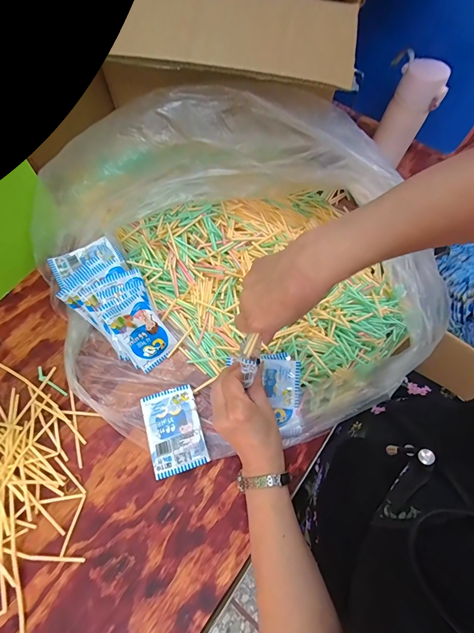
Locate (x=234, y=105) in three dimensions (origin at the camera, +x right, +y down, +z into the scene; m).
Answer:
(-0.003, -0.278, 0.412)

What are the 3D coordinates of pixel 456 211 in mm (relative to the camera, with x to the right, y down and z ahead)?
(168, -80, 239)

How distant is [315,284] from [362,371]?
0.246 meters

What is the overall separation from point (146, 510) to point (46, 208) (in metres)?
0.445

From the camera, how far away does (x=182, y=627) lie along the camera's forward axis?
1.160 ft

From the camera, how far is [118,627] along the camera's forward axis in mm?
351

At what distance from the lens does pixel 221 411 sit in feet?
1.141

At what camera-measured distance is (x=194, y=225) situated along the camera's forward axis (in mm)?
502

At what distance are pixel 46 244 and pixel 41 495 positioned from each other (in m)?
0.357

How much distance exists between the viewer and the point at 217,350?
1.540ft

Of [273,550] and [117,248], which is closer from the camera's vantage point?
[273,550]

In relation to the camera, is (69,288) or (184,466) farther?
(69,288)

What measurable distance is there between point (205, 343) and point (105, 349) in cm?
15.3

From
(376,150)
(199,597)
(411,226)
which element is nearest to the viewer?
(411,226)

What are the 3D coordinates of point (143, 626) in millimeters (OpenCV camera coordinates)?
(-105, 348, 350)

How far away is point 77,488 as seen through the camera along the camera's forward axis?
0.398m

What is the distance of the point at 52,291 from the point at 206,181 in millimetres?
301

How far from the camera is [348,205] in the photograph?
0.612 meters

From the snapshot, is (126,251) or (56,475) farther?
(126,251)

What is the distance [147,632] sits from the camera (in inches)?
13.73

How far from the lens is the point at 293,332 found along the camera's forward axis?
0.451 meters

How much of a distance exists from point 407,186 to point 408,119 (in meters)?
0.450

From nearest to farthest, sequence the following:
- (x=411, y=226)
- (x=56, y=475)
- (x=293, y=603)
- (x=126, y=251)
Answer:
(x=411, y=226)
(x=293, y=603)
(x=56, y=475)
(x=126, y=251)
